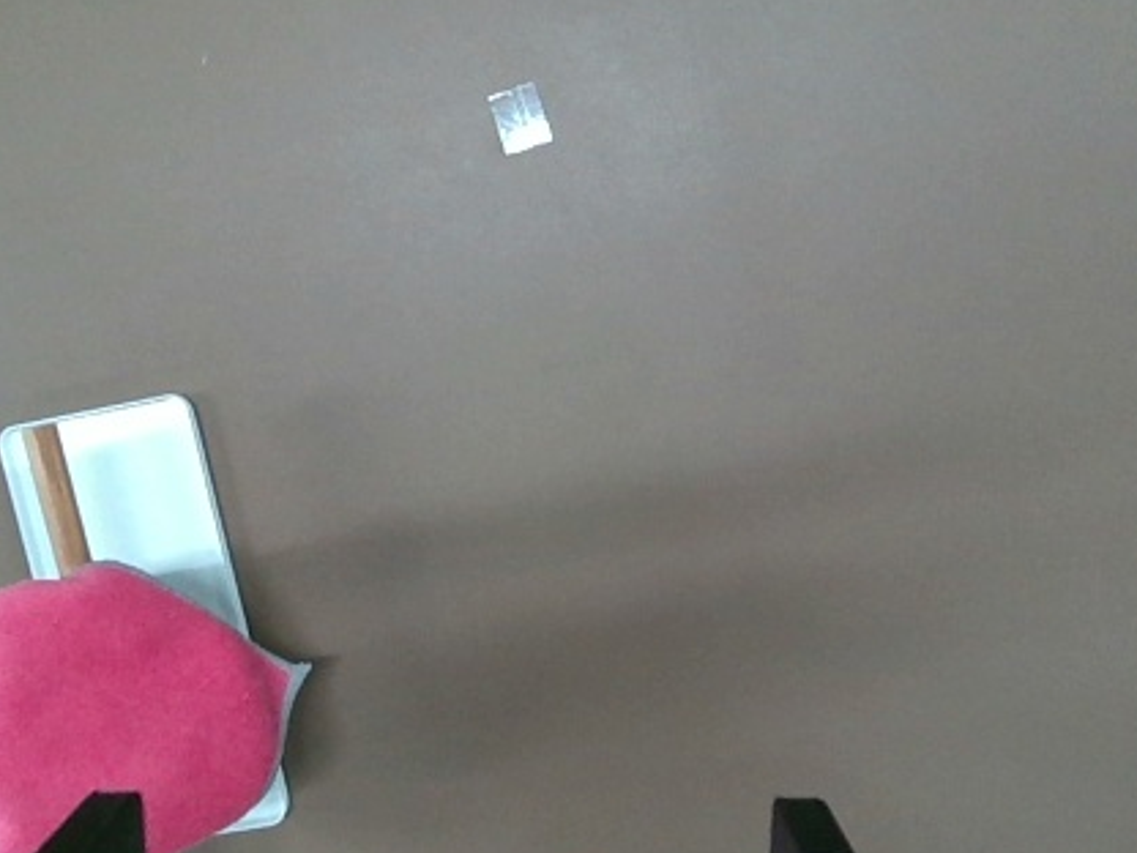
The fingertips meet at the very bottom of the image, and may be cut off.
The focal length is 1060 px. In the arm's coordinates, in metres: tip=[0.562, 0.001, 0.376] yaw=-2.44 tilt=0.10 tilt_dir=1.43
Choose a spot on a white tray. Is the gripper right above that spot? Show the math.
White tray: pixel (135, 457)
Going straight down, the gripper lands at: (568, 420)
Gap right in the picture: about -0.231 m
Gap up in the picture: about -0.018 m
Picture right, in the arm's axes = (cos(yaw), sin(yaw)) = (cos(-2.44), sin(-2.44)) = (-0.764, -0.645)
Picture up, in the arm's axes = (-sin(yaw), cos(yaw)) = (0.645, -0.764)
Move = gap right * picture right + gap up * picture up = -0.231 * (-0.764, -0.645) + (-0.018) * (0.645, -0.764) = (0.165, 0.163) m
Goal = tip + move = (0.562, 0.001) + (0.165, 0.163) = (0.727, 0.164) m
Distance to move = sqrt(0.165^2 + 0.163^2) = 0.232 m
Lined up (within 0.02 m)? 0.232 >= 0.02, so no
